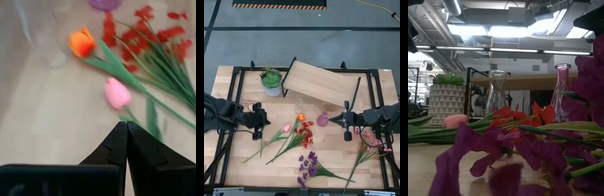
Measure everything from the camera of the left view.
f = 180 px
Judge whether the surface at x=0, y=110 lies more than 0.47 meters away from the camera. (yes/no)
Answer: no
What's the depth of the surface at x=172, y=15 in this frame? No need to be exact.
Answer: Its depth is about 0.28 meters.
How far away from the viewer does the pink bloom at x=117, y=92 sit? No need to be exact.
Answer: Maybe 0.24 meters.
Distance, the surface at x=54, y=158 to the pink bloom at x=117, y=92? No need to be exact.
Answer: Looks like 0.12 meters.
is the surface at x=59, y=31 further away than 0.22 meters from cam
(yes/no)
Answer: yes
Which of the two, the surface at x=54, y=158 or the surface at x=65, y=58, is further from the camera?
Answer: The farther one is the surface at x=65, y=58.
